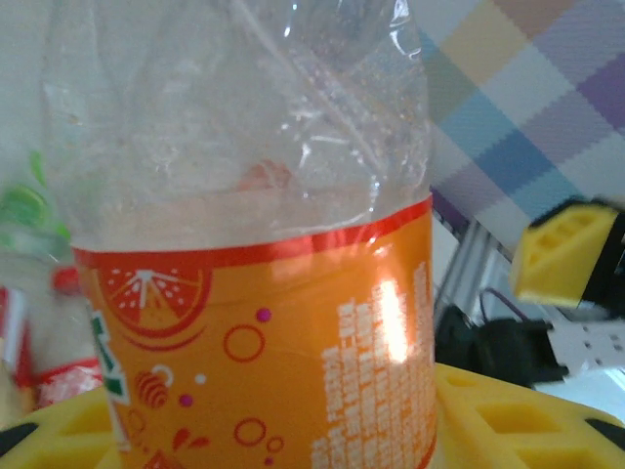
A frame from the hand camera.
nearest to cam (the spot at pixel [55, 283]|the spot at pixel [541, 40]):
The spot at pixel [55, 283].
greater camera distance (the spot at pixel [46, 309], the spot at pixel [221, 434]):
The spot at pixel [46, 309].
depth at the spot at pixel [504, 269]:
69cm.
